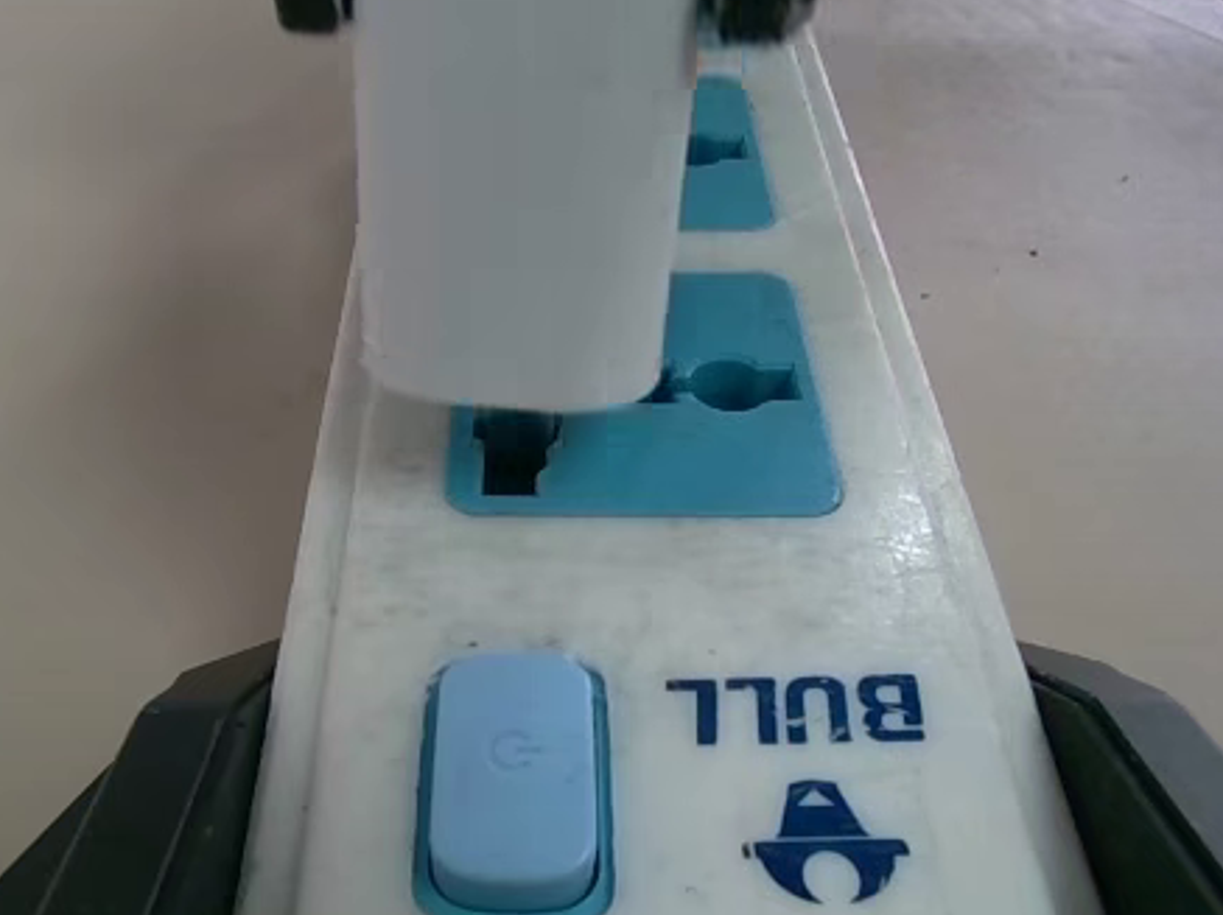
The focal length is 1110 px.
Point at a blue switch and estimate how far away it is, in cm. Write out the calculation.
Pixel: (513, 812)
Edge pixels: (421, 789), (605, 789)
Size in pixels = 605 - 421 = 184 px
Actual size ≈ 1.2 cm
Distance = focal length · actual size / size in pixels = 1110 · 1.2 / 184 = 7.2 cm
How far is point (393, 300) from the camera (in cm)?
8.5
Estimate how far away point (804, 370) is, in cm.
10.3
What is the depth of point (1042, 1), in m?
0.215
